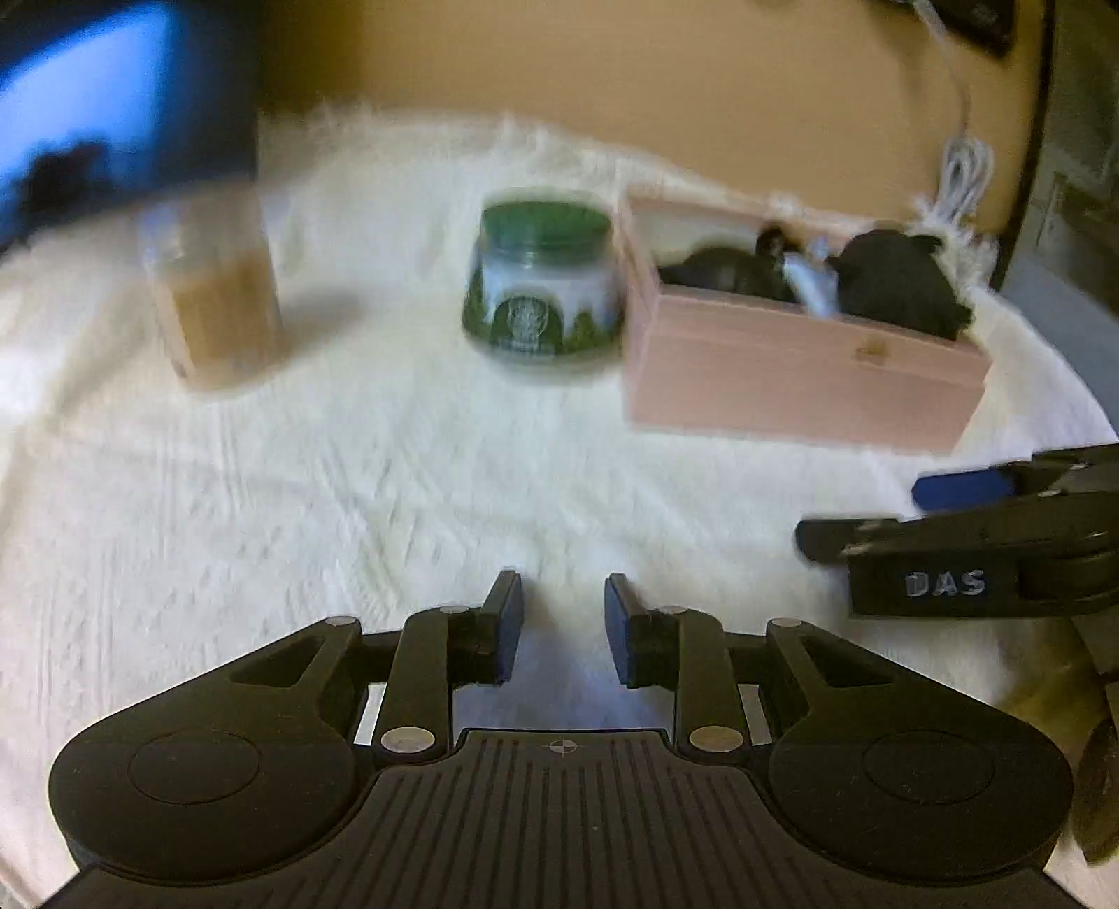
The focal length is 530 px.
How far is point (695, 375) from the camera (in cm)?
21.2
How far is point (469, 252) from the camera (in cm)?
35.7
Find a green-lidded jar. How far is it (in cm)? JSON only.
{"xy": [542, 280], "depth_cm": 21.9}
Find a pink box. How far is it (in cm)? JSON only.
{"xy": [804, 371], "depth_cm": 21.0}
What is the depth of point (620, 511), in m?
0.186
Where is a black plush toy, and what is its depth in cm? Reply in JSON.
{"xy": [894, 280], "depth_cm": 23.1}
